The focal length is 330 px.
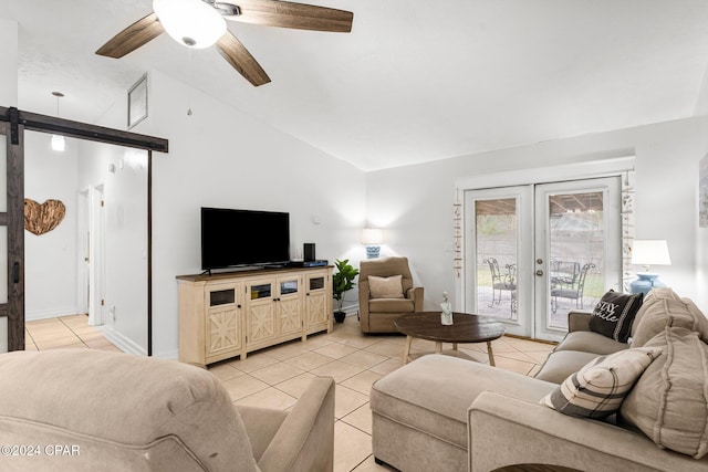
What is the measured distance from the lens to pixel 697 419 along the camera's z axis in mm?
934

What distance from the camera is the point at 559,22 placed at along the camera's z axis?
2.14 m

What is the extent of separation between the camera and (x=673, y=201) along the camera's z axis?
3070 millimetres

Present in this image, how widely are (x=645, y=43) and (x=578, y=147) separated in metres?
1.47

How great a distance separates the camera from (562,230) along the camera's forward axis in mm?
3816

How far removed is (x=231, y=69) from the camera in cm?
312

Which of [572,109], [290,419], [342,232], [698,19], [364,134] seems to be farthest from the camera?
[342,232]

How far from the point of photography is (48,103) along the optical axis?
4.10 meters

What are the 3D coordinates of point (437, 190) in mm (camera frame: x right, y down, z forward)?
(1192, -648, 4734)

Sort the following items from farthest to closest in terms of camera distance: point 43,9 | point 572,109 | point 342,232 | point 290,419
point 342,232, point 572,109, point 43,9, point 290,419

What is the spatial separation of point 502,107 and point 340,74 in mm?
1615

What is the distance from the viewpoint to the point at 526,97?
3029 millimetres

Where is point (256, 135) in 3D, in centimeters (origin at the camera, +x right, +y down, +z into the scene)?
(-120, -123, 407)

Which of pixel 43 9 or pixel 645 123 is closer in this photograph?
pixel 43 9

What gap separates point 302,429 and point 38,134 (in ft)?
20.4

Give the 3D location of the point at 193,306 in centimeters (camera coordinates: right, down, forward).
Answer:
(-152, 67, 313)

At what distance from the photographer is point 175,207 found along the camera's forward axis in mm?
3355

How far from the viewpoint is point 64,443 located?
1.84 feet

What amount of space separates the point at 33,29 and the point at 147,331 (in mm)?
2704

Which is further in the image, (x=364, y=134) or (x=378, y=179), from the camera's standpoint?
(x=378, y=179)

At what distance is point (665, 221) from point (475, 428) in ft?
10.4

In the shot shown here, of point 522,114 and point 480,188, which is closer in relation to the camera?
point 522,114

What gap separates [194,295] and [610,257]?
4.26 metres
